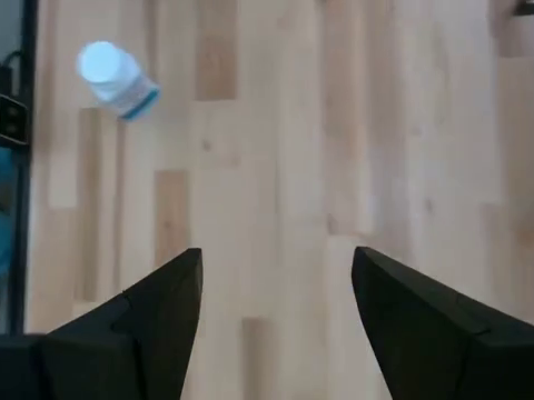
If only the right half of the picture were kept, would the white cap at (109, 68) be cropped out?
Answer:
yes
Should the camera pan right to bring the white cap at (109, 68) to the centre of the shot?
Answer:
no
